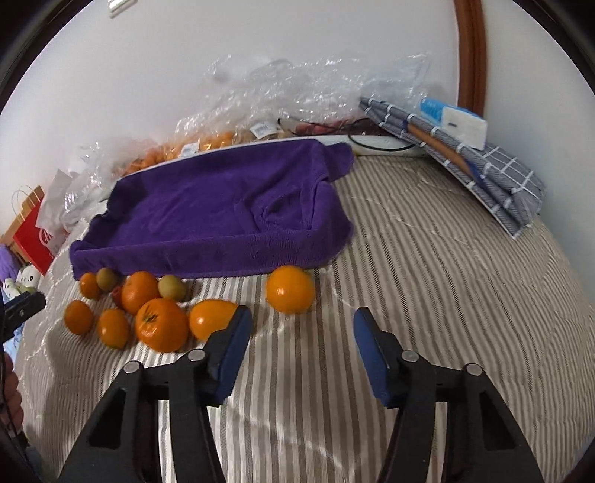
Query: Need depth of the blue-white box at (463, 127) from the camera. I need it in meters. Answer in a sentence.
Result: Measured from the camera, the blue-white box at (463, 127) is 0.258m away.
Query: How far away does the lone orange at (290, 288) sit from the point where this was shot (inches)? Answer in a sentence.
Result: The camera sees the lone orange at (290, 288) at a depth of 5.9in.
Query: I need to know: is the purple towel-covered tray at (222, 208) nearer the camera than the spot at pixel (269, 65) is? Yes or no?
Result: yes
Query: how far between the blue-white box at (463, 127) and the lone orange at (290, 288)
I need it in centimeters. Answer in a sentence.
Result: The real-world distance between the blue-white box at (463, 127) and the lone orange at (290, 288) is approximately 36.6cm.
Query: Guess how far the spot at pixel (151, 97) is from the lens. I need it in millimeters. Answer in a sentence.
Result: The distance between the lens and the spot at pixel (151, 97) is 364mm.
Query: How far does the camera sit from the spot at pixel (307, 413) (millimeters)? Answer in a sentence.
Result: The spot at pixel (307, 413) lies at roughly 113mm from the camera.
